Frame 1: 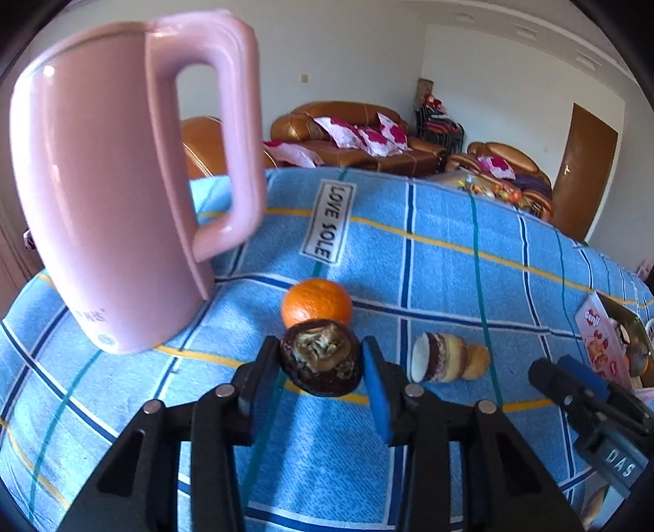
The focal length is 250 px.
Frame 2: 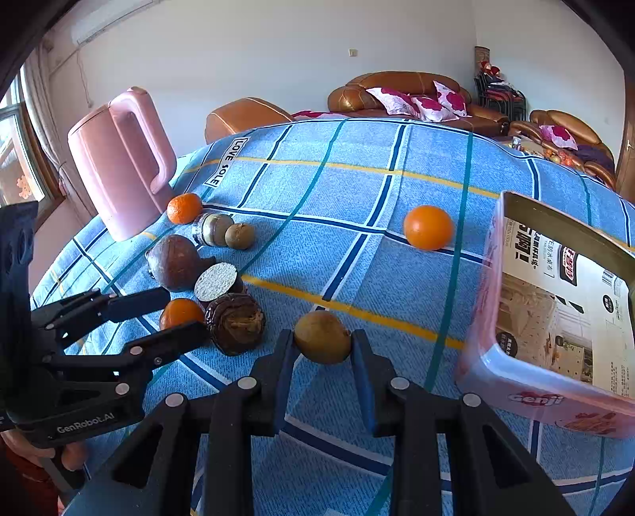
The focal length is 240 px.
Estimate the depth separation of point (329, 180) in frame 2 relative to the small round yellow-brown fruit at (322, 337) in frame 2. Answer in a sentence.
Point (329, 180) in frame 2 sits deeper in the scene than the small round yellow-brown fruit at (322, 337) in frame 2, by 14.1 cm.
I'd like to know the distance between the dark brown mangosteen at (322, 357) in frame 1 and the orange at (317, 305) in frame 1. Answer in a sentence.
The straight-line distance between the dark brown mangosteen at (322, 357) in frame 1 and the orange at (317, 305) in frame 1 is 5.1 cm.
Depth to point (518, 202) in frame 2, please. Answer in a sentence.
Point (518, 202) in frame 2 lies at roughly 14.5 cm from the camera.
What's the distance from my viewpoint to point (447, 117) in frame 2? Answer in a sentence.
The camera's distance to point (447, 117) in frame 2 comes out to 175.0 cm.
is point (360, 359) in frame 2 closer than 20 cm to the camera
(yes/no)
yes
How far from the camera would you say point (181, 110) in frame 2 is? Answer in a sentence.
The camera sees point (181, 110) in frame 2 at a depth of 146.8 cm.
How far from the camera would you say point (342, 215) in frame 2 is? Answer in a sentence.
Relative to the camera, point (342, 215) in frame 2 sits at a depth of 22.0 cm.
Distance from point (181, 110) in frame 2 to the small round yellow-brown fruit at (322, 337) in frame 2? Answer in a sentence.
The small round yellow-brown fruit at (322, 337) in frame 2 and point (181, 110) in frame 2 sit about 228.3 cm from each other.
